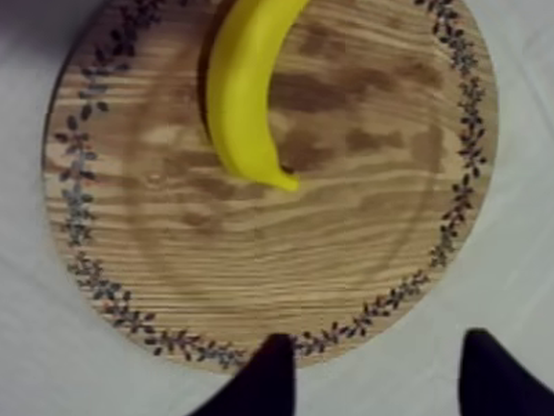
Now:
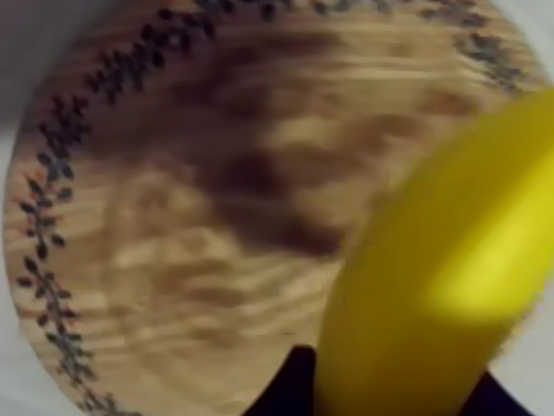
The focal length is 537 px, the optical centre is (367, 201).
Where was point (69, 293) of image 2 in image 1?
[95, 156]
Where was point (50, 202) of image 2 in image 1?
[107, 72]
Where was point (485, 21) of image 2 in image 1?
[456, 16]
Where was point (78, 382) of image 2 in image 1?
[75, 243]
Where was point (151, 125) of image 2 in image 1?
[205, 30]
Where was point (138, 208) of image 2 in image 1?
[174, 96]
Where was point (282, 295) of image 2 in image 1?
[264, 198]
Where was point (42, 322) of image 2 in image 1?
[63, 178]
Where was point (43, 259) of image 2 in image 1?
[84, 120]
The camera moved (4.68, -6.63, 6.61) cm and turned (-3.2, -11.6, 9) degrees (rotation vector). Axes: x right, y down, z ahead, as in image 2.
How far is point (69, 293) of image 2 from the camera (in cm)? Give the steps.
Same point in image 1: (95, 156)
Lens distortion: too large to triangulate
Estimated depth ≈ 22.9 cm
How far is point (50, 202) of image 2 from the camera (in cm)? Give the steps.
Same point in image 1: (107, 72)
Lens distortion: too large to triangulate
Estimated depth ≈ 21.1 cm
